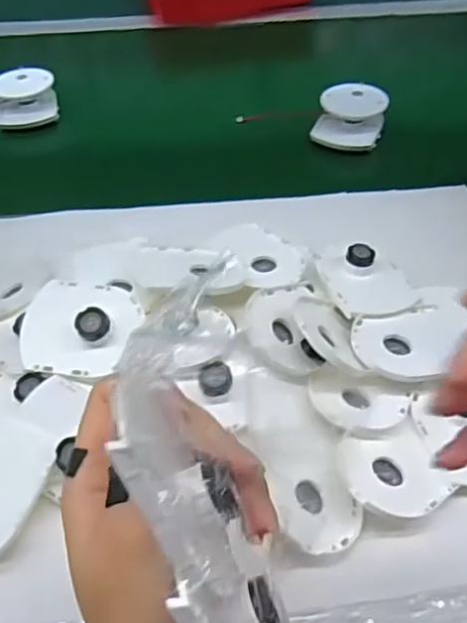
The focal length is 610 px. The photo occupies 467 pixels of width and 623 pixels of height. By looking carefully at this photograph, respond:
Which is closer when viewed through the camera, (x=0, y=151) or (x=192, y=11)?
(x=0, y=151)

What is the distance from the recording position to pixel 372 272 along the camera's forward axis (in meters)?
0.421

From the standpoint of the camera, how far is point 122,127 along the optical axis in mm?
744

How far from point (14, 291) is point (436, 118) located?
0.704 meters

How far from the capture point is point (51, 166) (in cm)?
71.5

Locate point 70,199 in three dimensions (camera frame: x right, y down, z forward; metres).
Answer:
(-0.197, -0.136, 0.737)

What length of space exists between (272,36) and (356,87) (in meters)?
0.316

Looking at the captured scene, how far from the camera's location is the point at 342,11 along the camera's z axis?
835mm

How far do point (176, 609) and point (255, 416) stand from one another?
0.598 ft

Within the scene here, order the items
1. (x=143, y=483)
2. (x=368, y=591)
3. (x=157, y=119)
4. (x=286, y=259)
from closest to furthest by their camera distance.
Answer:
(x=143, y=483) < (x=368, y=591) < (x=286, y=259) < (x=157, y=119)

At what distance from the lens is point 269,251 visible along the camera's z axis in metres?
0.435

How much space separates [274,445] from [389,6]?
0.731 m

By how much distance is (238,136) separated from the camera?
0.778m

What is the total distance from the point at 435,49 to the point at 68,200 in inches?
22.06

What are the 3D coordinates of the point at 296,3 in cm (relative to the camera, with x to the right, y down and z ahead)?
(8.9, -43.3, 83.0)

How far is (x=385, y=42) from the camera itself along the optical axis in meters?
0.856

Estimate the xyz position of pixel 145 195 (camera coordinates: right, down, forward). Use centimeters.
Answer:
(-11.3, -14.9, 77.7)

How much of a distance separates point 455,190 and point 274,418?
290mm

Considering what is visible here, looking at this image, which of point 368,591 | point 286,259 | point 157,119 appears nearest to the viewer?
point 368,591

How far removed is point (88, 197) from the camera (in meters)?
0.748

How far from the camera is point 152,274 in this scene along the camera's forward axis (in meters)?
0.400

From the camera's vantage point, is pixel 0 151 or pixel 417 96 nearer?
pixel 0 151

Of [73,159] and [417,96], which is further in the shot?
[417,96]
